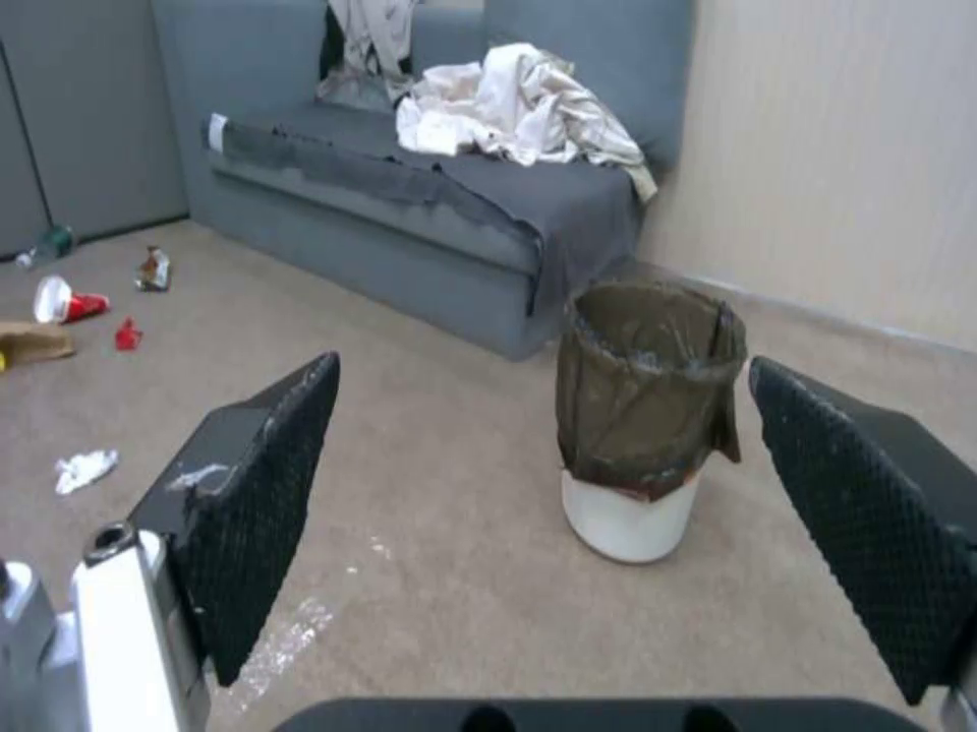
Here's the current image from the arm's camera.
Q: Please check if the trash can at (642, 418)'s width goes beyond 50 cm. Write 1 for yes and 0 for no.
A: 0
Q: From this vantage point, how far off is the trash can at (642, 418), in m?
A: Roughly 0.621 m
